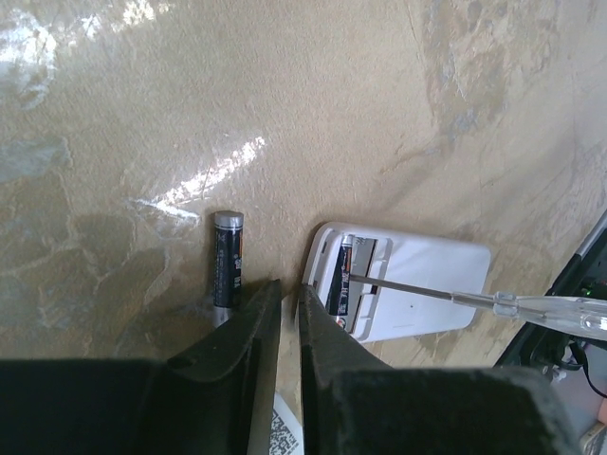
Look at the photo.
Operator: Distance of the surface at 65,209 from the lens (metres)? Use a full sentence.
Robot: The camera is separated from the surface at 65,209 by 0.101 m.
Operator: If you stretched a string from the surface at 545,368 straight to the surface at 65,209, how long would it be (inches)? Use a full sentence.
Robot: Measured in 3D, the distance from the surface at 545,368 to the surface at 65,209 is 16.3 in.
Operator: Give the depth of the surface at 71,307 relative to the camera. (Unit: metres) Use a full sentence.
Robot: The depth of the surface at 71,307 is 0.108 m.
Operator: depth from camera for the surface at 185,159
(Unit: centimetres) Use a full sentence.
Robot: Along the camera's viewing axis, the surface at 185,159 is 11.8 cm out.
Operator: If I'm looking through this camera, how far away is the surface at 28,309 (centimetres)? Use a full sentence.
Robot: Relative to the camera, the surface at 28,309 sits at a depth of 10.2 cm.
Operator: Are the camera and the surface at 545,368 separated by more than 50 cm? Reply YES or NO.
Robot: NO
